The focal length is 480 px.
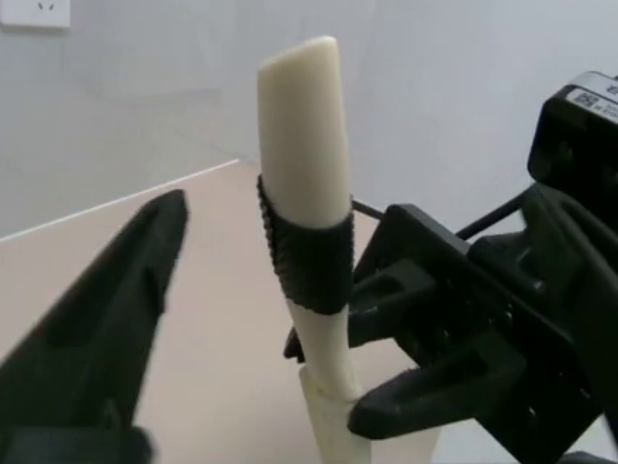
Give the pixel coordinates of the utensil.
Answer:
(304, 255)

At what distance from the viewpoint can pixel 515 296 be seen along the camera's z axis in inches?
6.54

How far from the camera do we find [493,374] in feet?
0.494

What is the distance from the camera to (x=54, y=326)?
0.086 meters

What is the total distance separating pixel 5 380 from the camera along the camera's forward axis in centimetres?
7.7

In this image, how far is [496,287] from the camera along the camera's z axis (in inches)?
6.79

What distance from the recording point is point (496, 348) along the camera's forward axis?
0.522ft

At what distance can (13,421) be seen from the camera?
0.070 meters

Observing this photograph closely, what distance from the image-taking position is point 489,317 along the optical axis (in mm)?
173
